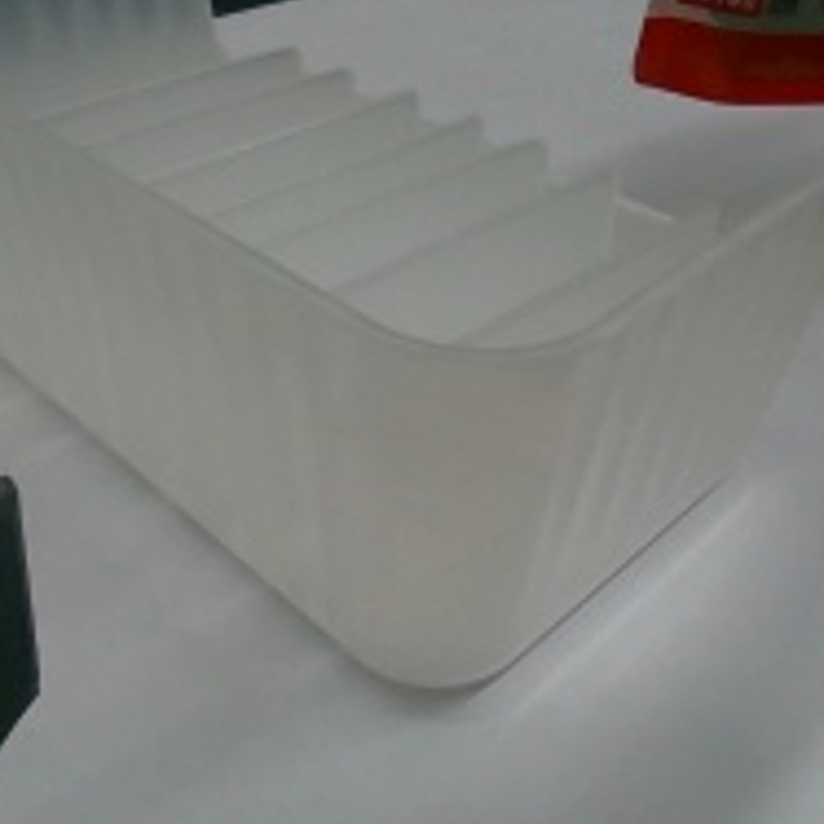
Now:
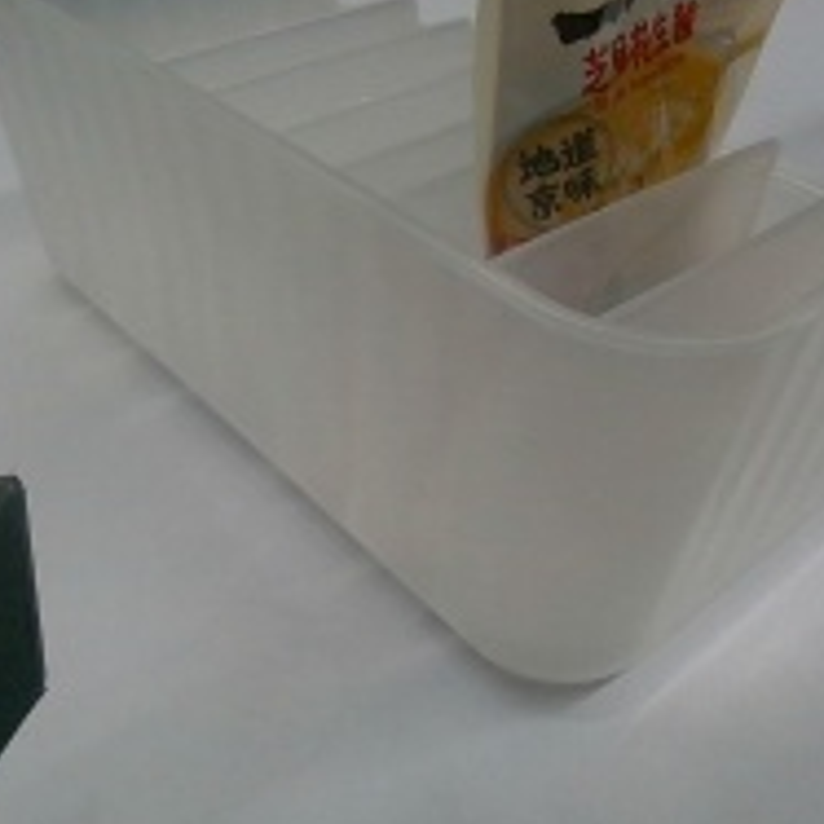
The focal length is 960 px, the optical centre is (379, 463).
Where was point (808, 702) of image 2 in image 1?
[675, 693]
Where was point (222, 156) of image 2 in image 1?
[94, 204]
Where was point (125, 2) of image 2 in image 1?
[14, 59]
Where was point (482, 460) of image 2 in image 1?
[345, 478]
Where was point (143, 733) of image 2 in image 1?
[40, 760]
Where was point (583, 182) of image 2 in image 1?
moved
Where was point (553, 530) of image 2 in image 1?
[413, 540]
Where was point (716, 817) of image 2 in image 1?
[588, 804]
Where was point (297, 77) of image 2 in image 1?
[183, 126]
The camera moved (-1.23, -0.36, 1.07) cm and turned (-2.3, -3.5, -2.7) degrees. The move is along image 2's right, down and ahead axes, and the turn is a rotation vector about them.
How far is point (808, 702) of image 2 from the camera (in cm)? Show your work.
Match in image 1: (675, 693)
Lens distortion: small
With the camera's turn undone = (675, 693) rotated by (2.3, 3.5, 2.7) degrees = (727, 672)
Shift in x = 727 - 808 = -81 px
Pixels from centre = 727 - 379 = 348 px
Depth = (focal length · move right - pixels from centre · move ahead) / shift = (960 · (-1.23) - 348 · 1.07) / (-81) = (-1180.8 - 372.36) / (-81) = -1553.16 / (-81) = 19.2 cm
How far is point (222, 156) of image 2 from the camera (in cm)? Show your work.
Match in image 1: (94, 204)
Lens distortion: small
With the camera's turn undone = (94, 204) rotated by (2.3, 3.5, 2.7) degrees = (167, 155)
Shift in x = 167 - 222 = -55 px
Pixels from centre = 167 - 379 = -212 px
Depth = (focal length · move right - pixels from centre · move ahead) / shift = (960 · (-1.23) - (-212) · 1.07) / (-55) = (-1180.8 - (-226.84)) / (-55) = -953.96 / (-55) = 17.3 cm
